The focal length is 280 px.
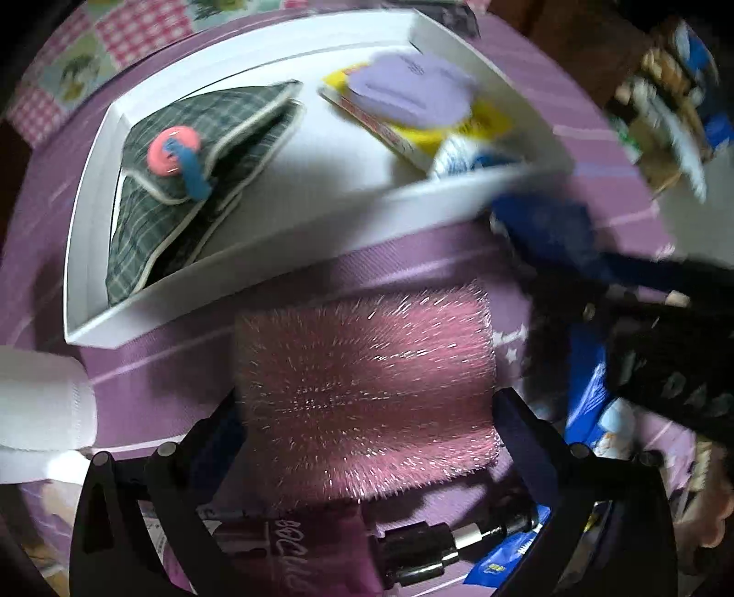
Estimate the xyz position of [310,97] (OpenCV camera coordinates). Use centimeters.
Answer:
(-4.2, -14.0, 14.5)

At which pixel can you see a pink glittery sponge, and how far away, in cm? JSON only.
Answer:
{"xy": [367, 391], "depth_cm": 10.0}

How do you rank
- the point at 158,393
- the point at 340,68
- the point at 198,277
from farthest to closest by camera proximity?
the point at 340,68 → the point at 158,393 → the point at 198,277

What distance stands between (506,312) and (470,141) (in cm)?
8.5

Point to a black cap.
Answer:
(419,553)

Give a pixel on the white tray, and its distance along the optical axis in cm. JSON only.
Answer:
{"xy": [286, 245], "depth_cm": 9.7}

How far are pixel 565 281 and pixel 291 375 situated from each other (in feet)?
0.38

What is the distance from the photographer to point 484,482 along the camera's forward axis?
11.0cm

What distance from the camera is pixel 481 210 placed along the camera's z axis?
129mm

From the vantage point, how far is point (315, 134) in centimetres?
13.8

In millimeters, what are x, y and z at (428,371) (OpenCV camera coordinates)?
(21, 24, 102)

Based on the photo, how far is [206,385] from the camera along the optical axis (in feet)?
0.37

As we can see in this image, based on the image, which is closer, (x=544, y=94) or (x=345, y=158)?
(x=345, y=158)

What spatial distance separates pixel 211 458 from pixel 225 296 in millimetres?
75

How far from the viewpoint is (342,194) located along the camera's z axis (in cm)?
13.1

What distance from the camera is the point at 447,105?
0.10 meters

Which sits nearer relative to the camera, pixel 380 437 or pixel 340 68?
pixel 380 437

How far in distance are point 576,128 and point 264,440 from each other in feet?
1.04

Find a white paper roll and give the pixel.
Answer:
(41, 404)

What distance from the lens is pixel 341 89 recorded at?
127 mm

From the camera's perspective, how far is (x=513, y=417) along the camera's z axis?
8.4 centimetres
